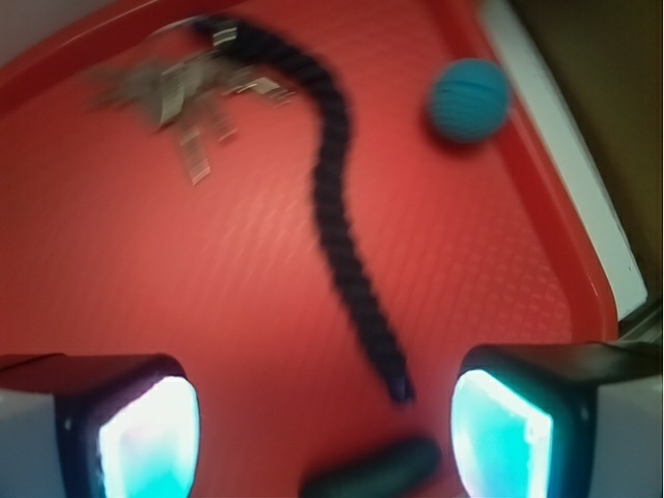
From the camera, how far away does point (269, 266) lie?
178 millimetres

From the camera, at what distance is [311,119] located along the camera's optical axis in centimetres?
18.6

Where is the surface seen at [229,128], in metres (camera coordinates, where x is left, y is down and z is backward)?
(0.046, -0.068, -0.183)

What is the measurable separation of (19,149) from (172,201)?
0.095m

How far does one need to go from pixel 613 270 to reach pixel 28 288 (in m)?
0.340

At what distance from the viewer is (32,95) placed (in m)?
0.176

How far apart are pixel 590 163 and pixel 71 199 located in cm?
30.6

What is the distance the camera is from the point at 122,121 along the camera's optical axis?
0.590 ft

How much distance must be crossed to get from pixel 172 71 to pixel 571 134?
242 mm

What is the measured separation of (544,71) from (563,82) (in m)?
0.014

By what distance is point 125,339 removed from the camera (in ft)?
0.563

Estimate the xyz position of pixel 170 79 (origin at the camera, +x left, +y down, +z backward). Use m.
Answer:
(0.079, -0.096, -0.181)

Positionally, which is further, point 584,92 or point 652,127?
point 584,92

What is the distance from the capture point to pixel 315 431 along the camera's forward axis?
17.1cm

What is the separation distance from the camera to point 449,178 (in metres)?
0.188

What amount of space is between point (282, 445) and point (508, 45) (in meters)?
0.271

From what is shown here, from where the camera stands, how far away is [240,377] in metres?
0.172

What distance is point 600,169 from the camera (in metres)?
0.202

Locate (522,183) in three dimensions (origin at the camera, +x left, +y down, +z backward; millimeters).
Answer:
(-116, -40, -186)
